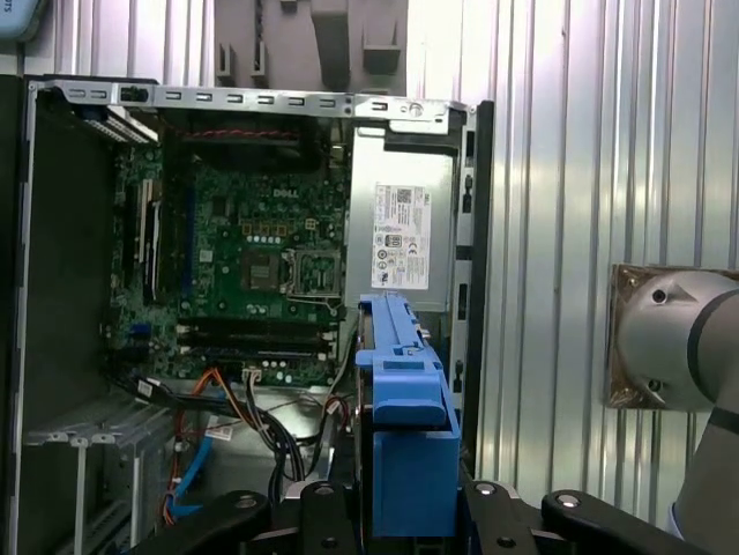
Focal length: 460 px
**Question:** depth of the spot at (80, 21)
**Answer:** 499 mm.

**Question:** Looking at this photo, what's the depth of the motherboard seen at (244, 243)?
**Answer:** 482 mm.

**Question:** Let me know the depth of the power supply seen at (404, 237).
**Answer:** 344 mm.

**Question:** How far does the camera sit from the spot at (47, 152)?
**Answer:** 349 mm.

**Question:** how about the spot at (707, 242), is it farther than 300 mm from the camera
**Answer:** Yep.

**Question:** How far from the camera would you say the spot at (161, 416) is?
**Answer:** 415 mm.

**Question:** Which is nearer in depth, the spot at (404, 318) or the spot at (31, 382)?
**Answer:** The spot at (404, 318).

